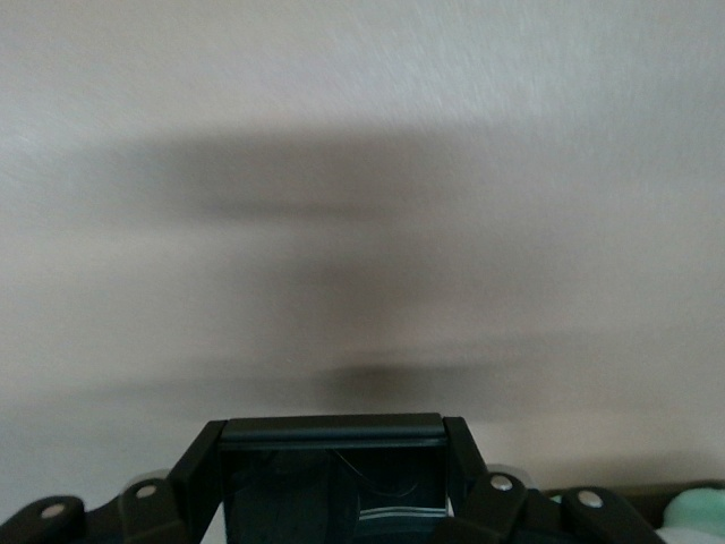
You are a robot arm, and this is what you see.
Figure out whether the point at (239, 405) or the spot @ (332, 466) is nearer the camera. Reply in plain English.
Going with the spot @ (332, 466).
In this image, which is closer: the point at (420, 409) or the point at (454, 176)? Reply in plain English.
The point at (454, 176).
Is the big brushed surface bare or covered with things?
The brushed surface looks mostly bare, with just some blurry dark reflections or shadows on it.
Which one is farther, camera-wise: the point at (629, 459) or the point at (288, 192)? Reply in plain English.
The point at (629, 459) is the more distant one.
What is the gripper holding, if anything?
Nothing that can be seen
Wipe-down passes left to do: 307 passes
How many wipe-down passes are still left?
There are 307 passes left to do.
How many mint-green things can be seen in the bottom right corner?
There is one mint-green thing in that corner.
